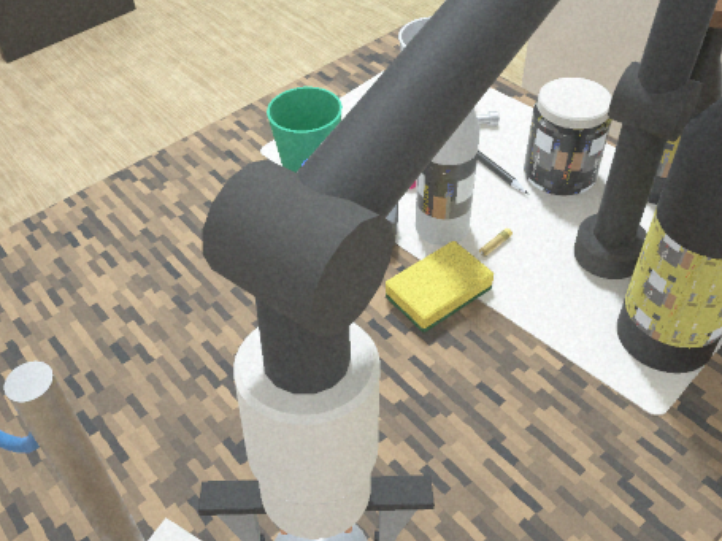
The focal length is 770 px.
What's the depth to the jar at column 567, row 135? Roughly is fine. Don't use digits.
eighty-two centimetres
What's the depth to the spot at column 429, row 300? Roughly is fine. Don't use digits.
seventy-six centimetres
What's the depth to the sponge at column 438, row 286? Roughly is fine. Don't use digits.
seventy-seven centimetres
